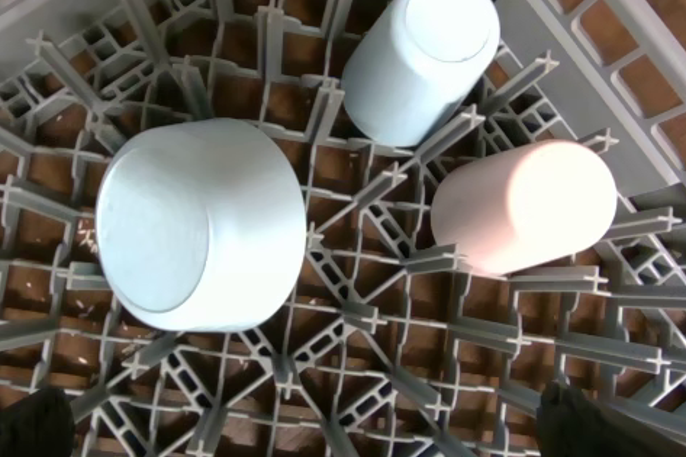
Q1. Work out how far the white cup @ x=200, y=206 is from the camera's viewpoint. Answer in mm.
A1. Around 207 mm

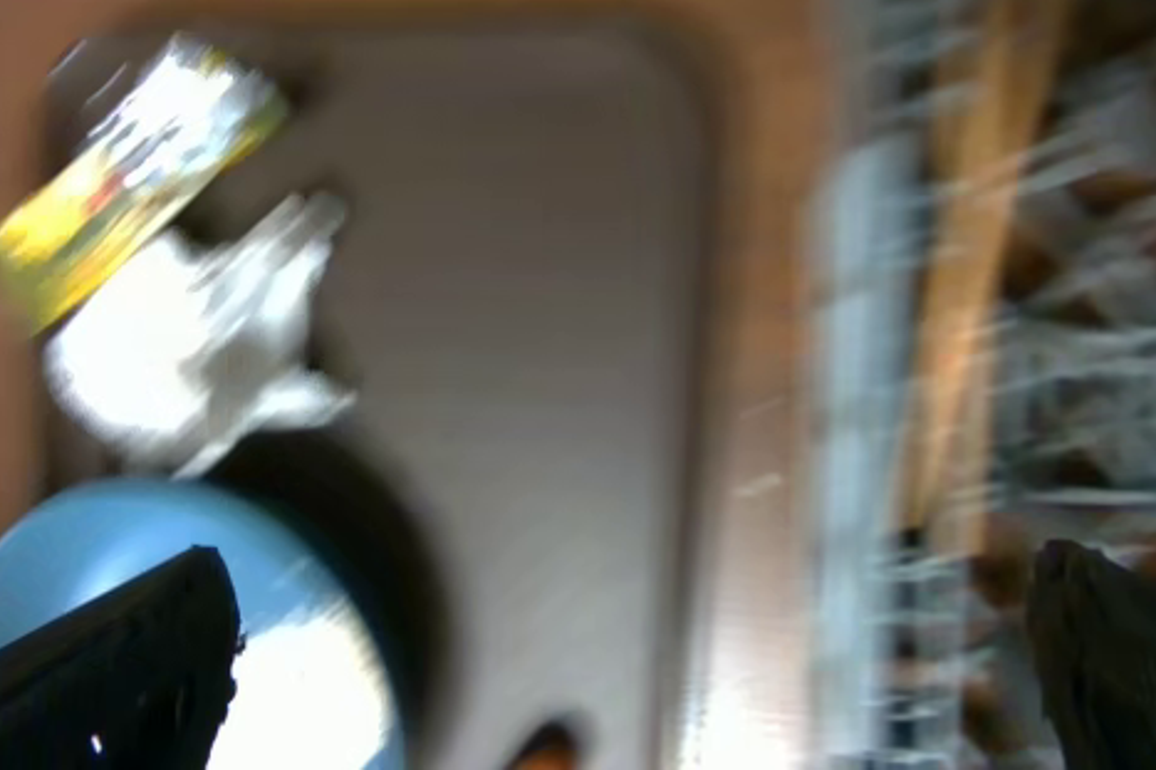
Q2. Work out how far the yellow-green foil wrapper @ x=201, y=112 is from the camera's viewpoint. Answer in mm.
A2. Around 330 mm

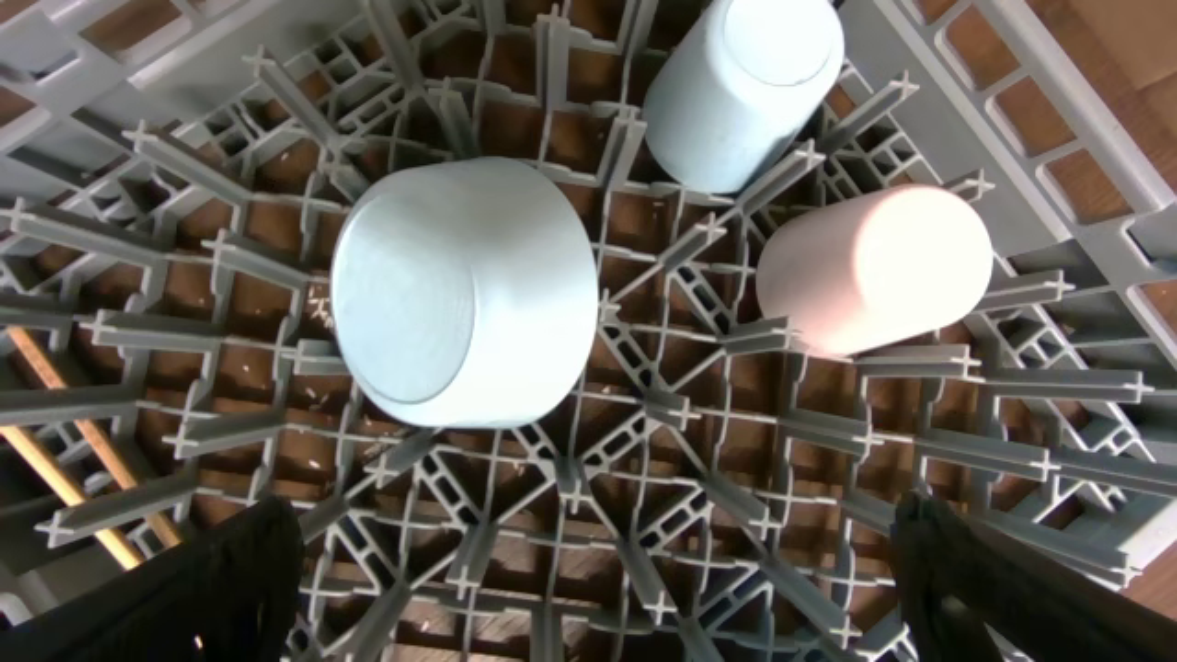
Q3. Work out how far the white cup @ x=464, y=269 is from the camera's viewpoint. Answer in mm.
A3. Around 206 mm

